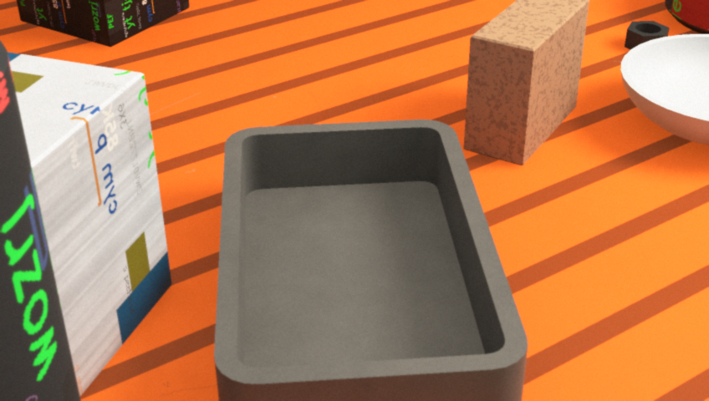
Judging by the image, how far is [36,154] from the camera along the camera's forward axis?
26.7cm

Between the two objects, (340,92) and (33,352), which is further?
(340,92)

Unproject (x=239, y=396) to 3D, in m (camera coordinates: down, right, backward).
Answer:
(0.054, -0.032, -0.276)

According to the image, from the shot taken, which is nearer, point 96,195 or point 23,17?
point 96,195

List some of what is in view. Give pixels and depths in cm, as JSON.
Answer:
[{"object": "tray", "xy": [360, 270], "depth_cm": 35.6}]

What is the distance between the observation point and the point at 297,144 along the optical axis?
0.393 m

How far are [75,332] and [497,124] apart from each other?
0.652 ft

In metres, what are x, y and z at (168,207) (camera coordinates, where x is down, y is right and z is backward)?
(0.003, -0.073, -0.397)

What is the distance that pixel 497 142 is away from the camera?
1.384 feet

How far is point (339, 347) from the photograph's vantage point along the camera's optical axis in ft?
1.056

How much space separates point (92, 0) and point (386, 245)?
239mm

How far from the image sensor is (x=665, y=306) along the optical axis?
1.125 ft

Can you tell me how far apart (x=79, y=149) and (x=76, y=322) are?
0.052 metres

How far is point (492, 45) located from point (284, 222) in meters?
0.109

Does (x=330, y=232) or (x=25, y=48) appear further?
(x=25, y=48)

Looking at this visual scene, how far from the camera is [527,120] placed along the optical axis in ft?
1.342

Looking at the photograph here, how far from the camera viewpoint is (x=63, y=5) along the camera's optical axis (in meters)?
0.530

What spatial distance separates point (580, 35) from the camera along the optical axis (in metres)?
0.440
